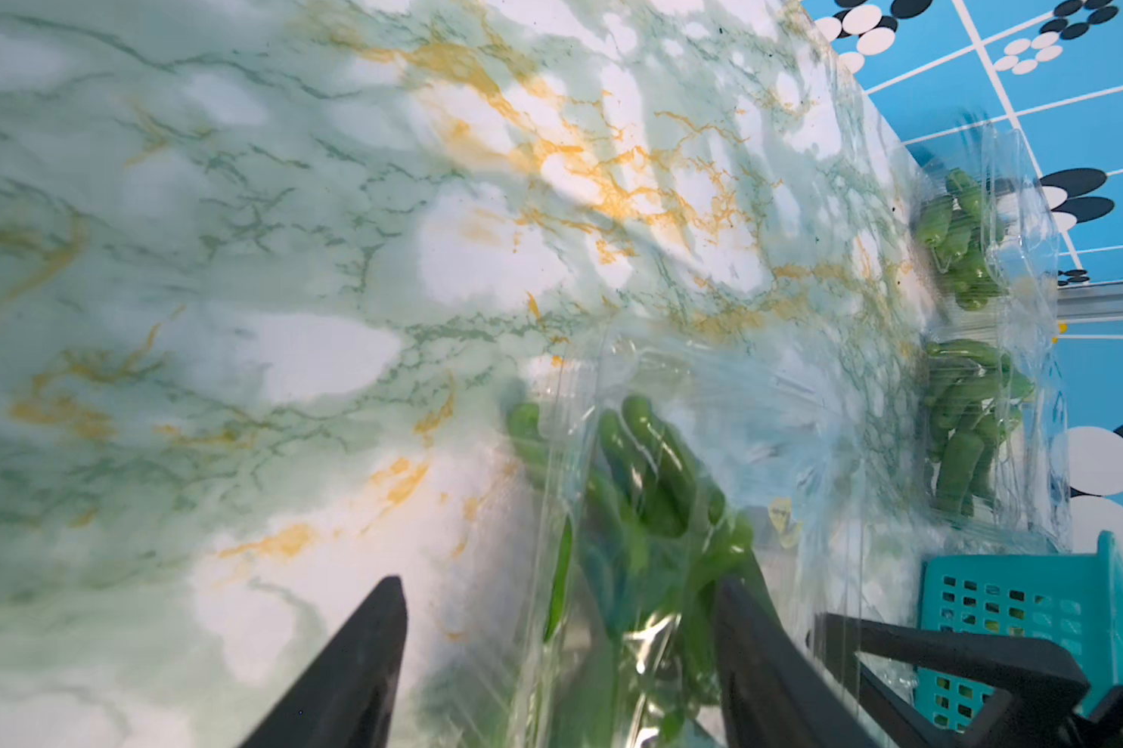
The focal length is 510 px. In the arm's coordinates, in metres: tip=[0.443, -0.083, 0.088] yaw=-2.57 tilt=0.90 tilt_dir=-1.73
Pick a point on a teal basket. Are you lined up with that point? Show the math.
Teal basket: at (1072, 600)
Where the gripper would land if lowered vertically: (389, 528)
Gap right in the image ≈ 0.412 m
Gap up in the image ≈ -0.086 m
Image right, in the arm's axes = (cos(yaw), sin(yaw)) = (cos(-2.57), sin(-2.57)) = (-0.841, -0.541)
Image up, in the arm's axes = (-sin(yaw), cos(yaw)) = (0.541, -0.841)
Move = gap right · image right + gap up · image up = 0.412 · (-0.841, -0.541) + (-0.086) · (0.541, -0.841) = (-0.393, -0.151) m
Goal = tip + move = (0.443, -0.083) + (-0.393, -0.151) = (0.050, -0.234) m
Distance to move = √((-0.393)² + (-0.151)²) = 0.421 m
Lined up (within 0.02 m)? 0.421 ≥ 0.02, so no
